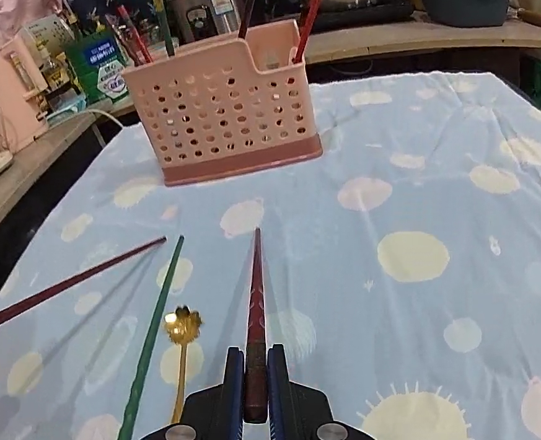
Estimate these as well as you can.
[request] In this image, is the spot at <373, 235> over 6 inches away from the camera?
[reply] Yes
[request] Any idea how far the spot at <420, 297> is from the spot at <65, 80>, in inches? No need to be exact.
[reply] I get 46 inches.
[request] Is the separation between the spot at <511, 157> and the camera under 7 inches?
[reply] No
[request] i need the depth for the spot at <168, 175>
Report lengths in inches. No need to be exact.
[reply] 17 inches or so.
[request] Which is nearer to the camera, would you say: the spot at <159, 136> or the spot at <65, 80>?
[reply] The spot at <159, 136> is nearer the lens.
[request] Assess if the spot at <420, 297> is at a larger distance from the camera than the spot at <207, 80>.
[reply] No
[request] How far from the spot at <168, 175> is the spot at <207, 80>, in inches? No need to be exact.
[reply] It's about 5 inches.
[request] Please estimate how far the spot at <159, 136> lies from the spot at <511, 157>. Report lengths in inches. No need to be exact.
[reply] I'd say 15 inches.
